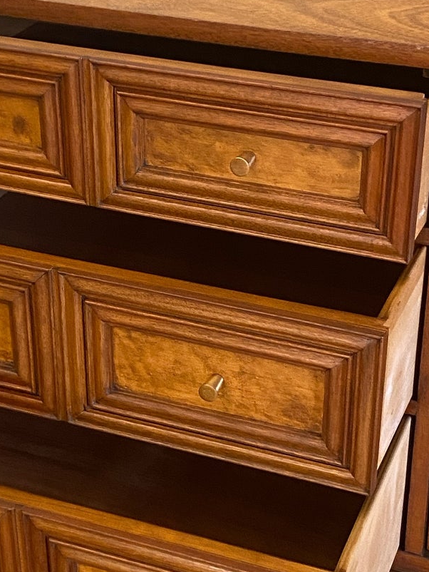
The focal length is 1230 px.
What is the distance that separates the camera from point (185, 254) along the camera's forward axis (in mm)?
1139

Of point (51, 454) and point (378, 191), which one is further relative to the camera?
point (51, 454)

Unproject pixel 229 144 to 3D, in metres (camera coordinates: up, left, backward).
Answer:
(0.10, -0.01, -0.91)

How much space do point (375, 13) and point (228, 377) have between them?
30 cm

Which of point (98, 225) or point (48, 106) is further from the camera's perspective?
point (98, 225)

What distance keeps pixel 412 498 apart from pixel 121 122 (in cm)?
44

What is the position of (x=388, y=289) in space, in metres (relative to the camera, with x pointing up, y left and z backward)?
(0.00, -0.16, -1.10)

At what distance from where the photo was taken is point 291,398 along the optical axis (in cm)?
94

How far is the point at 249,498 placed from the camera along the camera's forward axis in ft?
3.70

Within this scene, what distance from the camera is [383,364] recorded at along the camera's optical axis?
88 cm

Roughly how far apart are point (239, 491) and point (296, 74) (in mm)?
383

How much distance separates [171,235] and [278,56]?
199mm

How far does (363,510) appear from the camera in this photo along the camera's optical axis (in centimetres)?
94

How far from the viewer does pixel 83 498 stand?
3.71 feet

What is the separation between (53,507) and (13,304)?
17 cm

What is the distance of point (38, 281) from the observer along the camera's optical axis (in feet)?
3.20

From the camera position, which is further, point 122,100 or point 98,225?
point 98,225

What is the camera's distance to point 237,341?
3.07 feet

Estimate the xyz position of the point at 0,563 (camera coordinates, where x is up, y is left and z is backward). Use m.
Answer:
(-0.23, 0.18, -1.03)

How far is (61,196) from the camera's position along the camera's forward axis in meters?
0.98

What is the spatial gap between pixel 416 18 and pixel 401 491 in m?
0.41
